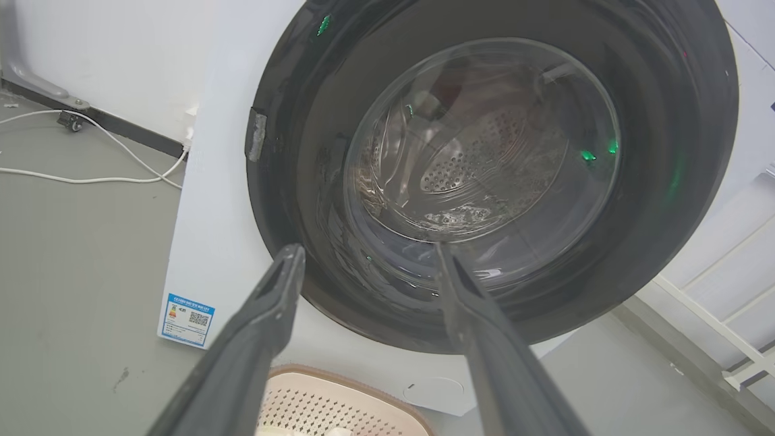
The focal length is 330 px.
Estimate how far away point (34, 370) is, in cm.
45.6
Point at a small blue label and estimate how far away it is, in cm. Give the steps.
Pixel: (187, 320)
Edge pixels: (163, 314), (209, 328)
Size in the image = sqrt((209 - 163)**2 + (328 - 314)**2) = 48 px
True size ~ 7.3 cm
Distance from the camera = focal length * true size / size in the image = 330 * 7.3 / 48 = 50.2 cm
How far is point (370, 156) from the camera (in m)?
0.40
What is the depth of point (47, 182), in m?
0.72
